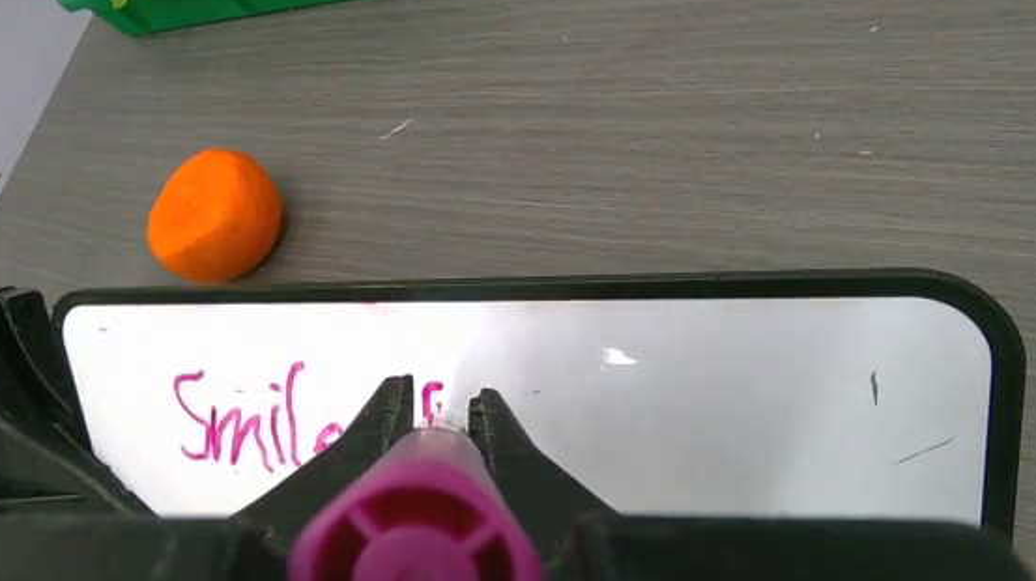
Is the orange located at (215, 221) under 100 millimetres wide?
yes
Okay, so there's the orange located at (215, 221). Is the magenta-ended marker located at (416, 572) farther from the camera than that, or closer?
closer
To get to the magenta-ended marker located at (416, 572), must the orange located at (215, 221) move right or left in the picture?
right
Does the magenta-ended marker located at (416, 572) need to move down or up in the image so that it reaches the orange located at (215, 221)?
up
